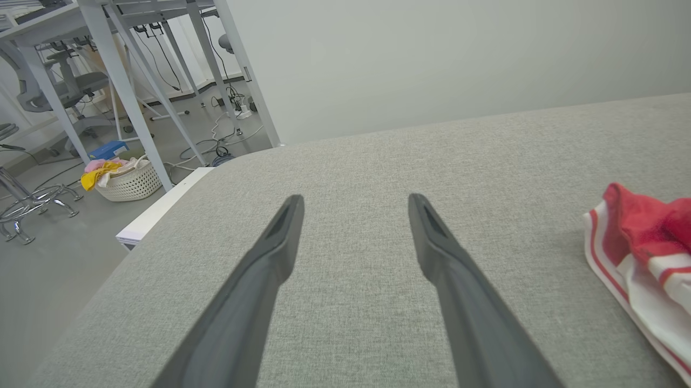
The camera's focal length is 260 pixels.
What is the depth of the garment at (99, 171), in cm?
112.9
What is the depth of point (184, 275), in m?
0.26
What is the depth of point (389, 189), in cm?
28.5
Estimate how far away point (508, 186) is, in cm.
24.8
